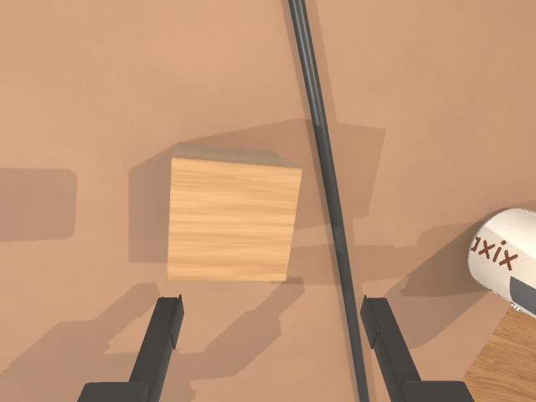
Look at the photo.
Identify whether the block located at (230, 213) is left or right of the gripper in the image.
left
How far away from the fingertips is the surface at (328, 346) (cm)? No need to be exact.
8 centimetres
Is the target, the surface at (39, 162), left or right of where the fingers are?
left
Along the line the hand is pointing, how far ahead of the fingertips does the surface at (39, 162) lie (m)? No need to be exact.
0.03 metres
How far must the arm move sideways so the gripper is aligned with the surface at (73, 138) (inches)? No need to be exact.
3 inches left
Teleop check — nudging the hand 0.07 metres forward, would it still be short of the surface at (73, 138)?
no
